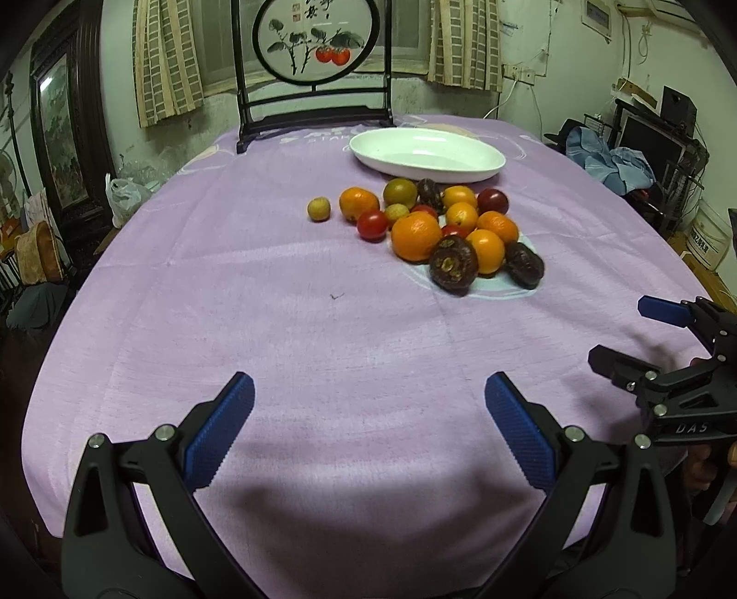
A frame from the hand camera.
**How far from the camera would you say the tablecloth @ (300,322) is in cm? Roughly is fine. Reply in plain English.**
That's 20 cm.

**How far from the camera would you say the spot at pixel (228,439) is in cm? Roughly is fine. Reply in plain English.**
That's 8 cm.

**How far from the camera would you say the white oval dish @ (426,152) is in cm? Roughly is fine. Reply in plain English.**
That's 47 cm.

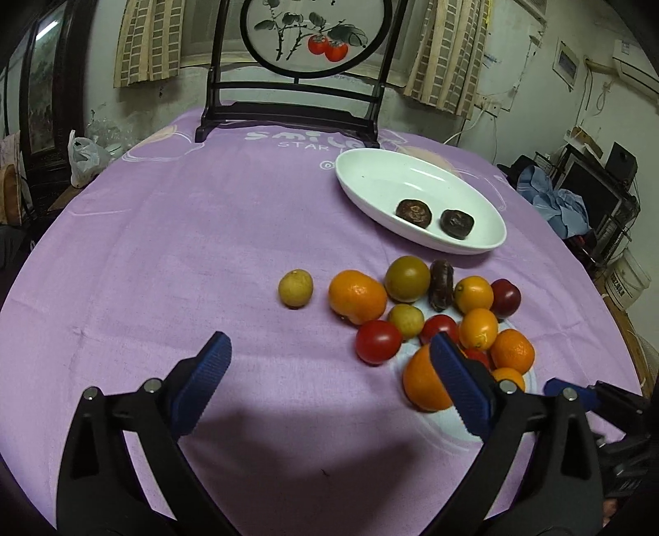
**How far from the camera would you say the purple tablecloth @ (164,247) is in cm? Roughly is fine. Reply in plain English.**
That's 19 cm.

**How far from the camera would you say the white plate @ (370,164) is in cm? Roughly is fine. Reply in plain English.**
That's 38 cm.

**How far from the camera would you say the spot at pixel (167,215) is in cm? Roughly is fine. Reply in plain English.**
That's 22 cm.

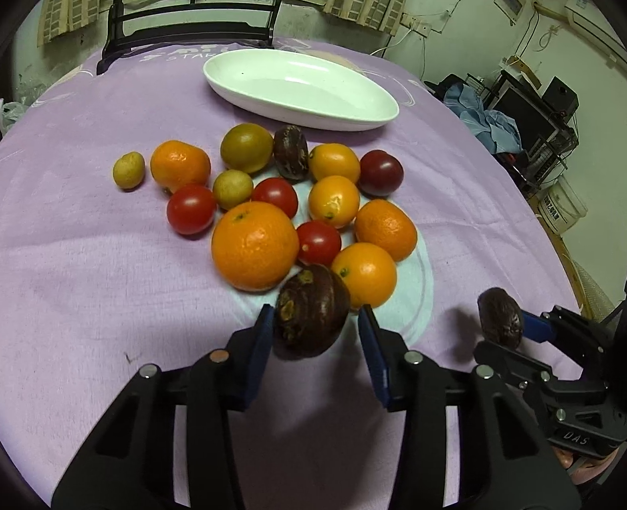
**How far from the camera would you say the empty white oval dish @ (299,88) is in cm? Roughly is fine. Reply in plain English.**
That's 28 cm.

**How far from the camera would you say the spot at pixel (360,322) is in cm? Roughly is fine. Reply in plain English.**
That's 11 cm.

**How far from the camera would you say the spot at pixel (321,76) is in cm? Roughly is fine. Reply in plain English.**
That's 33 cm.

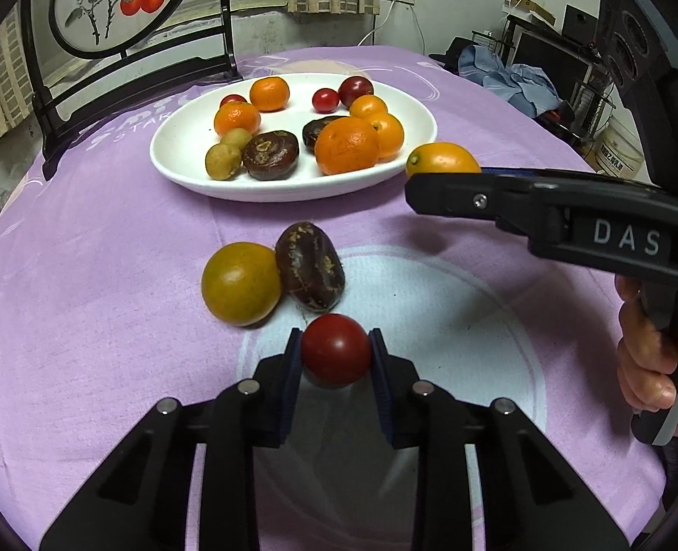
**How far from the camera would you say the yellow-green fruit @ (240,283) is in cm? Roughly is fine. Reply in plain English.**
That's 11 cm.

**How far from the camera would you say the dark brown fruit @ (310,266) is in cm? Roughly is fine. Reply in plain English.**
That's 12 cm.

**How far from the camera would you say the red cherry tomato @ (335,348) is in cm? Roughly is fine. Reply in plain English.**
That's 10 cm.

